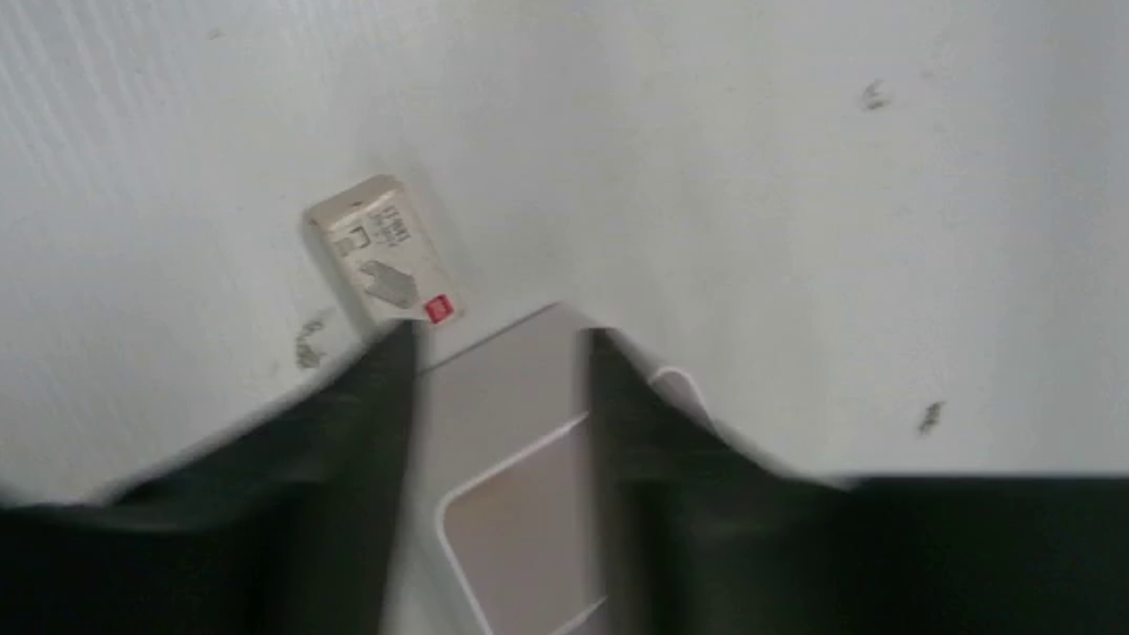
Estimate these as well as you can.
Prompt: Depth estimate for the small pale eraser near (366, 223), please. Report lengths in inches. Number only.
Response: 10.5

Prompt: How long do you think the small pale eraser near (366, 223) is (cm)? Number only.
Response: 4.8

